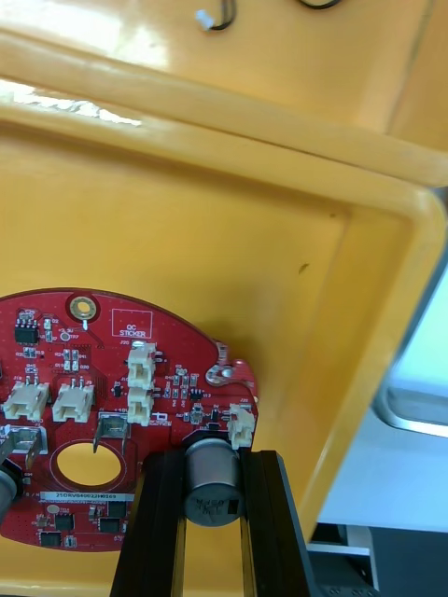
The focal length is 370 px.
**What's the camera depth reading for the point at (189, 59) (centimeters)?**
about 19.6 cm

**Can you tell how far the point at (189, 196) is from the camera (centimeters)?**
about 22.1 cm

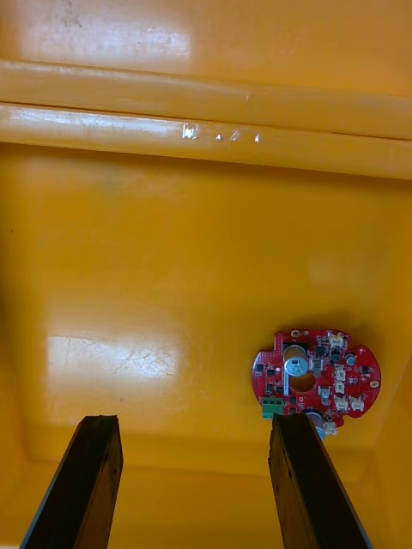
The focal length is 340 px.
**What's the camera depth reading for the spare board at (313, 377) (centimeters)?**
about 25.0 cm

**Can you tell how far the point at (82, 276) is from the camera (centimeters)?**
about 23.1 cm

